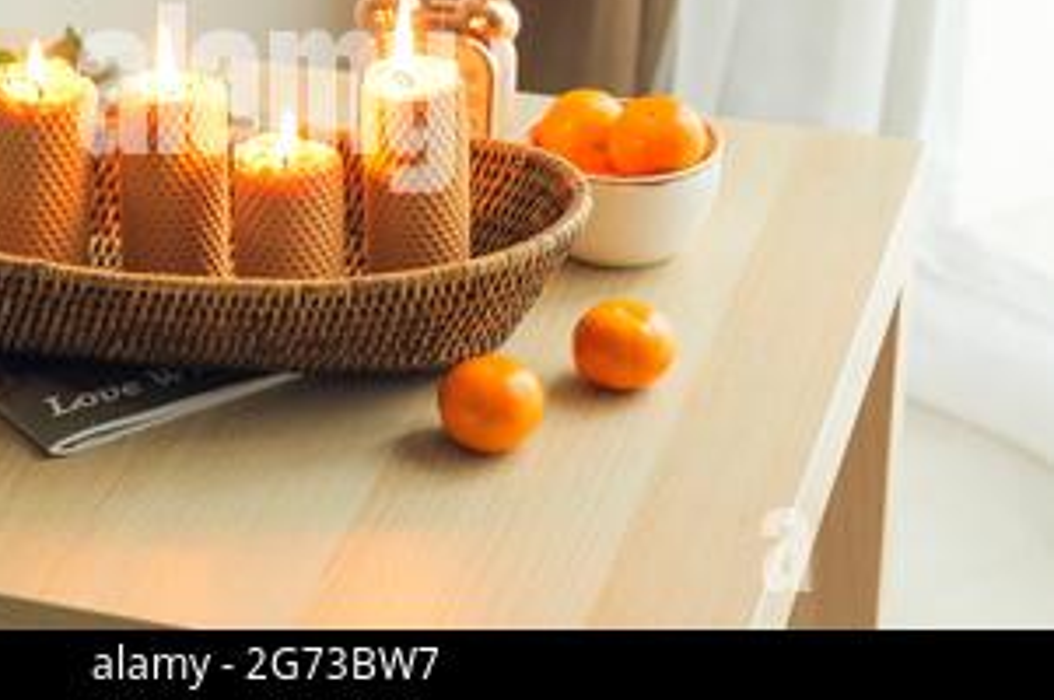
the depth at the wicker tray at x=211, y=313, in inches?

Approximately 77.4 in

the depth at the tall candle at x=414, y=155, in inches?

Approximately 79.3 in

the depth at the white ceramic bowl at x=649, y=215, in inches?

Approximately 85.3 in

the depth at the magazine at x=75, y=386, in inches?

Approximately 79.3 in

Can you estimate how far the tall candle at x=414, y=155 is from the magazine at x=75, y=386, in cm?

Approximately 22.5 cm

